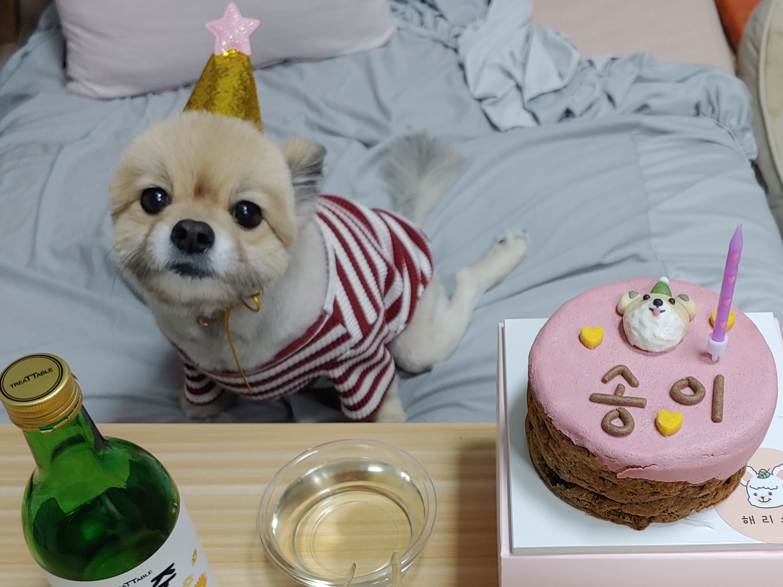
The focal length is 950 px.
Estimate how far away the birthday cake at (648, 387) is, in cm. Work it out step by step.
Edge pixels: (527, 402), (776, 402)
Actual span ≈ 11.5 cm
Span in the image = 776 - 527 = 249 px
Depth = focal length × actual span / span in the image = 950 × 11.5 / 249 = 43.9 cm
